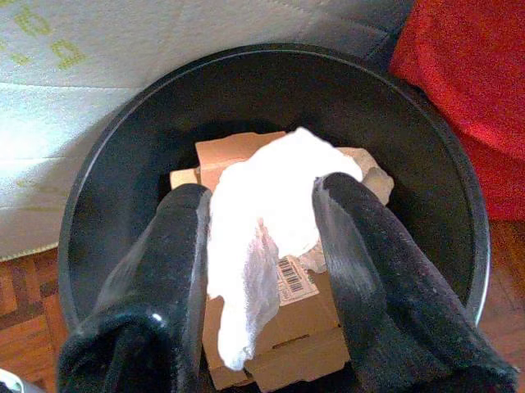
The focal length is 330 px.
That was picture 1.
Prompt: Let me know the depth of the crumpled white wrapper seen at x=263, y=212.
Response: Approximately 0.108 m.

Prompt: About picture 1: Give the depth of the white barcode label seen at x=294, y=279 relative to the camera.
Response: Roughly 0.340 m from the viewpoint.

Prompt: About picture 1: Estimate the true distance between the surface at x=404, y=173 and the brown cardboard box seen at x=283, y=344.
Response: Somewhere around 0.196 m.

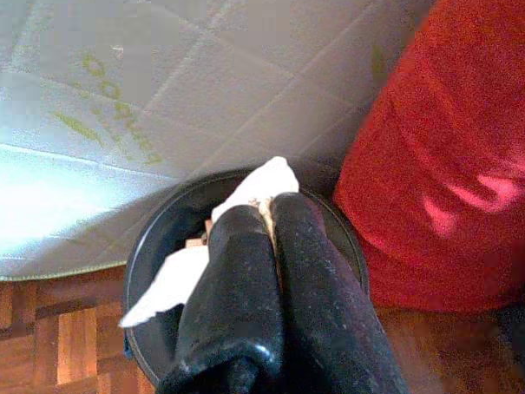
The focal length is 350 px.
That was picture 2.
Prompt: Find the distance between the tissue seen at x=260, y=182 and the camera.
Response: Depth: 0.116 m.

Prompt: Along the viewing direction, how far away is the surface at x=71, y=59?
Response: About 0.252 m from the camera.

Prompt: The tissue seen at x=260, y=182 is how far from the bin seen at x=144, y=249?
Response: I get 0.383 m.

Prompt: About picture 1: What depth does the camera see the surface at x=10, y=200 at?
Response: Close to 0.361 m.

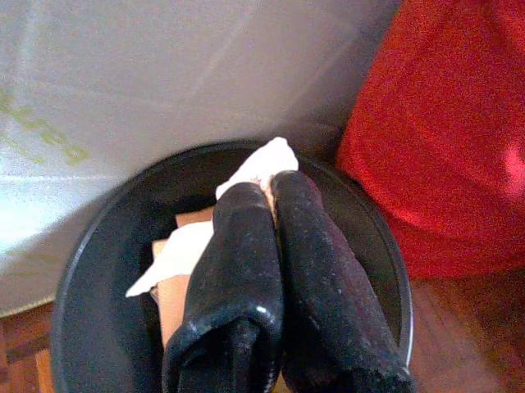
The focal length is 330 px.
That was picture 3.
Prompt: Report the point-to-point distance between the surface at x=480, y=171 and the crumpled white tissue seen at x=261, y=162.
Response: 0.162 m

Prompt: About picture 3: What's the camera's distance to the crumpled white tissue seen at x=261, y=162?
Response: Around 0.117 m.

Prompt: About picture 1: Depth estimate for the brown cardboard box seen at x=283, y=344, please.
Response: About 0.320 m from the camera.

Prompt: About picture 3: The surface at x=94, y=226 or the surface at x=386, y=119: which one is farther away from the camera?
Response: The surface at x=94, y=226 is the more distant one.

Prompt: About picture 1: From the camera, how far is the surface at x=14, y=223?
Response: 0.422 m.

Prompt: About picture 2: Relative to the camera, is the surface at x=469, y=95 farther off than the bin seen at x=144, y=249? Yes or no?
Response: No

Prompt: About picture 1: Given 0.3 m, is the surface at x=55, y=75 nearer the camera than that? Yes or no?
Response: Yes

